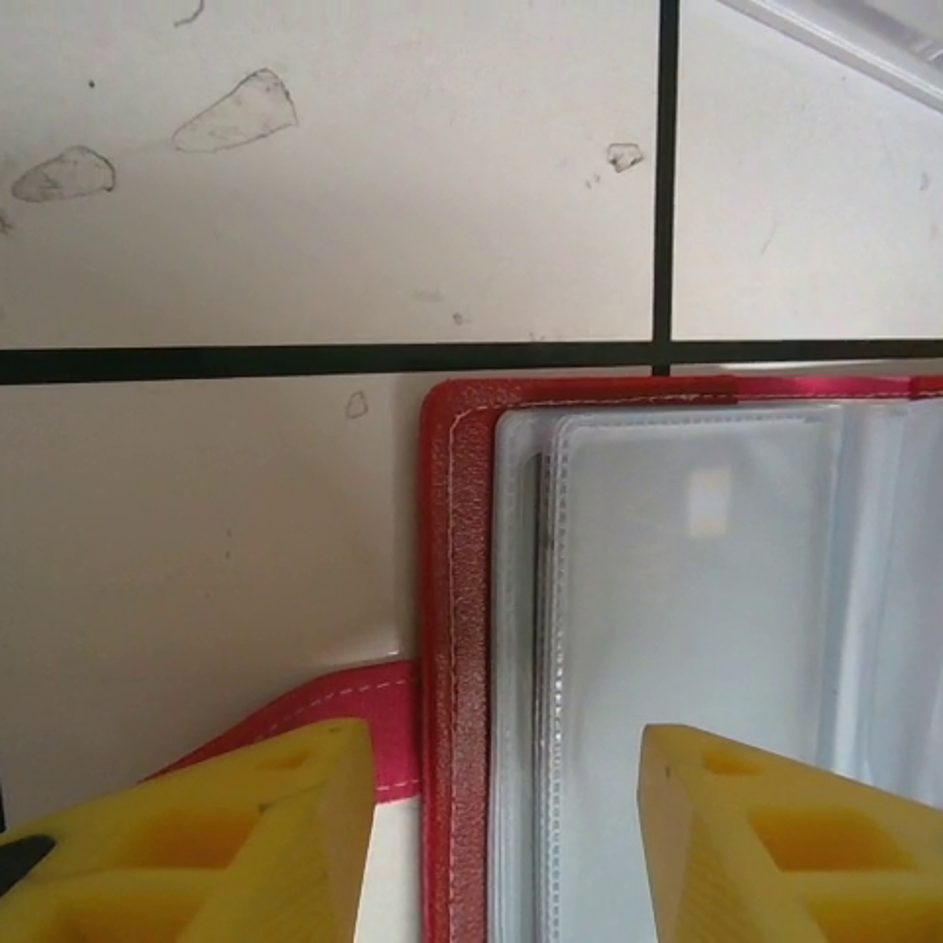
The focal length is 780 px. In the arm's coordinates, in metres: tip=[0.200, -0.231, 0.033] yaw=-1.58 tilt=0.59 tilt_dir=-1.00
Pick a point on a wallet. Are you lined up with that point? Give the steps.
Wallet: at (454, 590)
Going straight down, the gripper lands at: (434, 694)
Error right in the image ~ 0.003 m
Error up in the image ~ 0.015 m
Image right, in the arm's axes = (cos(yaw), sin(yaw)) = (cos(-1.58), sin(-1.58)) = (-0.009, -1.000)
Image up, in the arm's axes = (-sin(yaw), cos(yaw)) = (1.000, -0.009)
Move = error right * image right + error up * image up = 0.003 * (-0.009, -1.000) + 0.015 * (1.000, -0.009) = (0.015, -0.003) m
New position = tip + move = (0.200, -0.231) + (0.015, -0.003) = (0.215, -0.234) m
Distance to move = sqrt(0.015**2 + (-0.003)**2) = 0.015 m
Lined up (within 0.02 m)? 0.015 < 0.02, so yes
